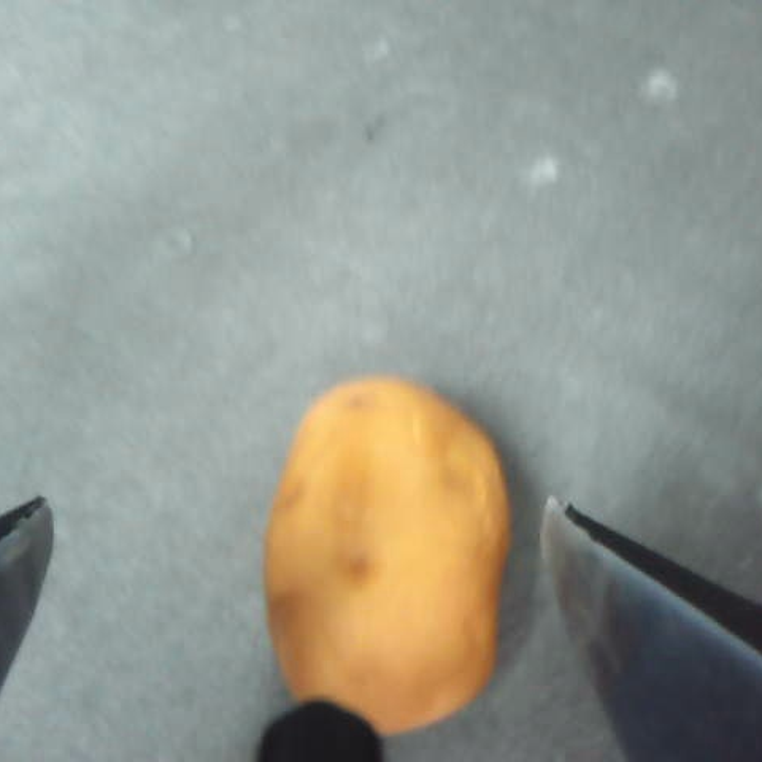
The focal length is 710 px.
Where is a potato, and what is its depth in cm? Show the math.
Pixel: (388, 532)
Endpoints: (366, 716), (405, 382)
Span in the image = sqrt((405 - 366)^2 + (716 - 382)^2) = 336 px
True span: about 8.2 cm
Distance = focal length * true span / span in the image = 710 * 8.2 / 336 = 17.3 cm
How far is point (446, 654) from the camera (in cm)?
15.8
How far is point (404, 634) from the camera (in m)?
0.156
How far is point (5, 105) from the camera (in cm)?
36.5
